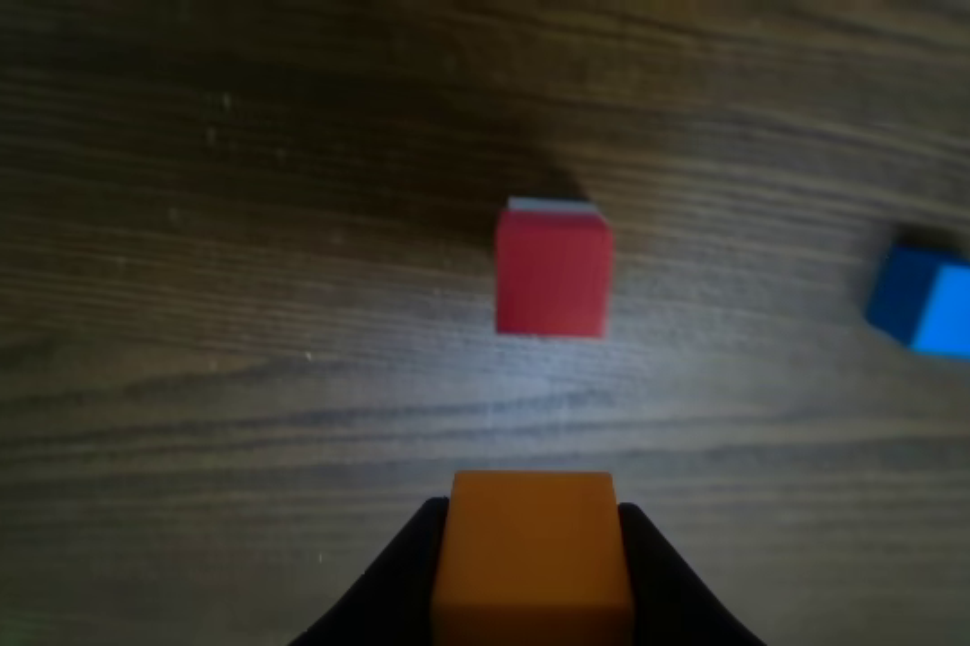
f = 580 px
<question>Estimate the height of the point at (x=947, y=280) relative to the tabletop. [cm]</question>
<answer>2.6 centimetres</answer>
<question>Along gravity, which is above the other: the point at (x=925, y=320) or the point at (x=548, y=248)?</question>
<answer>the point at (x=548, y=248)</answer>
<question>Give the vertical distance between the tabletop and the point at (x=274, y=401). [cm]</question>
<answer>0.0 centimetres</answer>
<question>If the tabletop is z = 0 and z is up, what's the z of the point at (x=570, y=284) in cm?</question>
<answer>5.4 centimetres</answer>
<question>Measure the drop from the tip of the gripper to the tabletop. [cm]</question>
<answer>10.1 centimetres</answer>
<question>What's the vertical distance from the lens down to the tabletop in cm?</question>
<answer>18.0 centimetres</answer>
